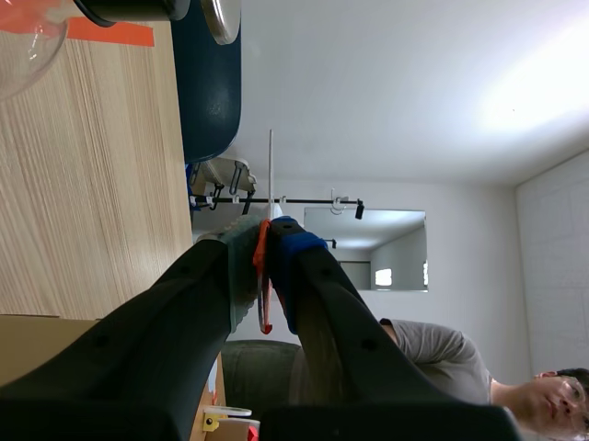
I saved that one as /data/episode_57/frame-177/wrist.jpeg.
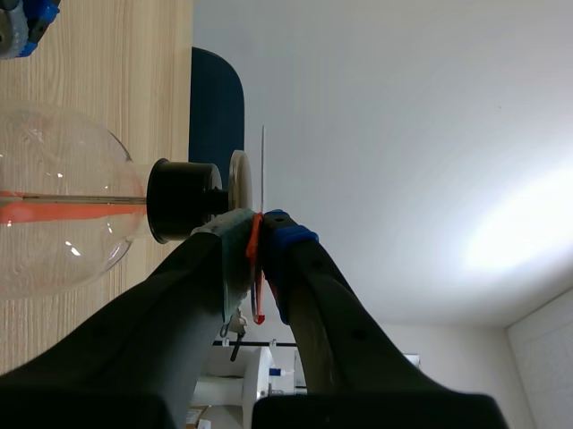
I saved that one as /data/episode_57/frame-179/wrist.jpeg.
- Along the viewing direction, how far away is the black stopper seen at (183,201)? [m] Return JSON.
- {"result_m": 0.15}
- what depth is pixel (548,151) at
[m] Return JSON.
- {"result_m": 1.23}
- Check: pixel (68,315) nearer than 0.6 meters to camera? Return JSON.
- {"result": true}
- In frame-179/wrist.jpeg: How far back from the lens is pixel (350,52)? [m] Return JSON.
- {"result_m": 0.99}
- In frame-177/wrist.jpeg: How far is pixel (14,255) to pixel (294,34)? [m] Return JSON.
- {"result_m": 1.24}
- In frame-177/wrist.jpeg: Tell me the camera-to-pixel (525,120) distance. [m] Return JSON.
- {"result_m": 1.73}
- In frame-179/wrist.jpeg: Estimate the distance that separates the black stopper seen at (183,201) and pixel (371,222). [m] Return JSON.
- {"result_m": 1.49}
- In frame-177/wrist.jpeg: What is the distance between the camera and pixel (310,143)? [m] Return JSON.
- {"result_m": 2.09}
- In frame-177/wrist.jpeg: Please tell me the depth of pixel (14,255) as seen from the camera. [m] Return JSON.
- {"result_m": 0.22}
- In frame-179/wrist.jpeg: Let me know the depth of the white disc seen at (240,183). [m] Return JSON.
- {"result_m": 0.15}
